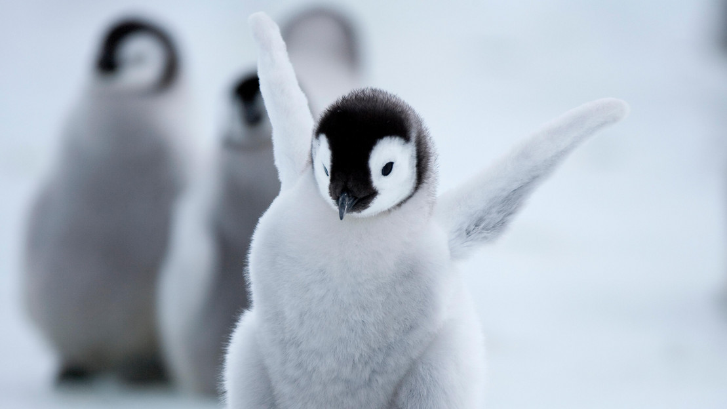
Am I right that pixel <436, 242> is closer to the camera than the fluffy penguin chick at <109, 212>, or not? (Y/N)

Y

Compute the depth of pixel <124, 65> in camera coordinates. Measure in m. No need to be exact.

The depth is 1.31 metres.

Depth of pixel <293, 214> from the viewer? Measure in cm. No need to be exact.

I'd say 79 centimetres.

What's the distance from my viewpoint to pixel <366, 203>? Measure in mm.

Roughly 760 millimetres.

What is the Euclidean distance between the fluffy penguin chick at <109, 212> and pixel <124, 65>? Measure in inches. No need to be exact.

I'd say 6 inches.

